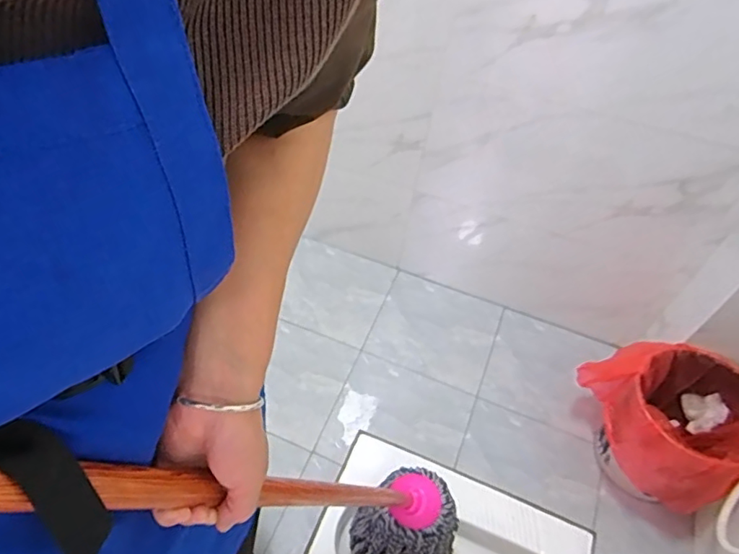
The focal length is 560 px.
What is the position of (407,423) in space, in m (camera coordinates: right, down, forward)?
(0.081, 0.329, 1.246)

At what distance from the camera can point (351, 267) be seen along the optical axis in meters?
1.533

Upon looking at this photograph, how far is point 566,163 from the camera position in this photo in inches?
48.71

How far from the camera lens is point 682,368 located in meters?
1.139

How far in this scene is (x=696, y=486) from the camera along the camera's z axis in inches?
40.42

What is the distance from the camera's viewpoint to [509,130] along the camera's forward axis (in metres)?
1.234

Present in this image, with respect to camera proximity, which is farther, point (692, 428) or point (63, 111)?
point (692, 428)

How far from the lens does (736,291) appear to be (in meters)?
1.088

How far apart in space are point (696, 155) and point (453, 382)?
2.109 ft

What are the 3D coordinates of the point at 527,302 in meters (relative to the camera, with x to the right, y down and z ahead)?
(0.388, 0.068, 1.448)

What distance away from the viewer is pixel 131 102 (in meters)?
0.143

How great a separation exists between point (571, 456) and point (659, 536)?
204mm

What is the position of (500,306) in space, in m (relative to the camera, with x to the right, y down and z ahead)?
(0.330, 0.079, 1.485)

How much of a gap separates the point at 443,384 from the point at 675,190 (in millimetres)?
598

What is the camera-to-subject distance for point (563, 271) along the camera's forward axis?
53.84 inches

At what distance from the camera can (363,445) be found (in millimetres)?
1204

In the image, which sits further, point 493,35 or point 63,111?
point 493,35

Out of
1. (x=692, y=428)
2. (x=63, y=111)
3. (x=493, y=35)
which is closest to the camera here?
(x=63, y=111)

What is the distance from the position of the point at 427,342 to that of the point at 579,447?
397 millimetres

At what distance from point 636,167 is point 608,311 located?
385 mm

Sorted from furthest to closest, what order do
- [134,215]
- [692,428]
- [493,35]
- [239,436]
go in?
[692,428] → [493,35] → [239,436] → [134,215]

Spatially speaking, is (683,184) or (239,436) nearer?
(239,436)

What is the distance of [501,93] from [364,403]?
705mm
